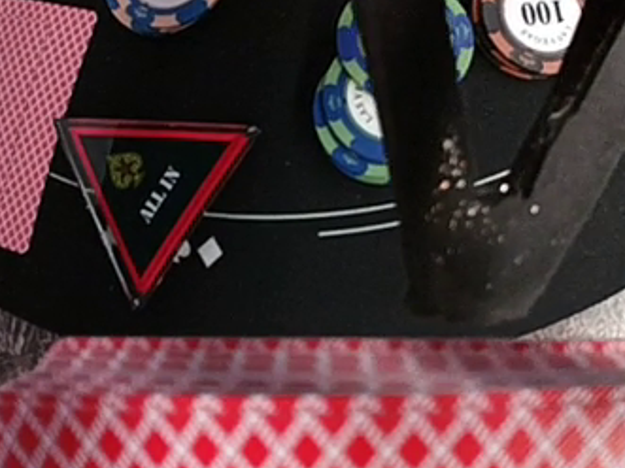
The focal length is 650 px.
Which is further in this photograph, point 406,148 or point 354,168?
point 354,168

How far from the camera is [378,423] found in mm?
44

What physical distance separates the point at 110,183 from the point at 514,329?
0.14 meters

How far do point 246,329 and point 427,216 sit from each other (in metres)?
0.14

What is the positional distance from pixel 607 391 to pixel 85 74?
8.11 inches

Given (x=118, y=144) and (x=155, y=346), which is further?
(x=118, y=144)

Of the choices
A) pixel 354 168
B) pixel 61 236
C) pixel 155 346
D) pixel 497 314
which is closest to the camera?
pixel 155 346

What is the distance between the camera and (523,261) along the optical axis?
82 millimetres

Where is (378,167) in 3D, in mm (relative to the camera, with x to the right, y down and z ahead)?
(19, -19, 187)

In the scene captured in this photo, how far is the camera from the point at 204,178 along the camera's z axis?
0.20m

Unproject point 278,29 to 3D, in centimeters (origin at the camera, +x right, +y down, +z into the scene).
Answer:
(-1.1, -6.7, 20.4)

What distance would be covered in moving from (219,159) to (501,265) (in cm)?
13.4

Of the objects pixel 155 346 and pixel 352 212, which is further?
pixel 352 212

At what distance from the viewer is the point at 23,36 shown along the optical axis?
0.21 meters

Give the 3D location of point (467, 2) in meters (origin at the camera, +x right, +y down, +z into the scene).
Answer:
(0.050, -0.076, 0.198)

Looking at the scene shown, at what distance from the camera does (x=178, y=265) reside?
0.21 meters

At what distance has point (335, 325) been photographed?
0.20 meters

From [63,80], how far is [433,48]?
171mm

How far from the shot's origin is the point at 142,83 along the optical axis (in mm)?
208

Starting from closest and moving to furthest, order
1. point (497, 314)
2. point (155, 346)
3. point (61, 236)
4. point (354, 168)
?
point (155, 346) < point (497, 314) < point (354, 168) < point (61, 236)

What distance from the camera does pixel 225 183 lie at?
20.5 cm

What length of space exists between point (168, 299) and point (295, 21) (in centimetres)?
9.9

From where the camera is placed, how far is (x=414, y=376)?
4.9cm
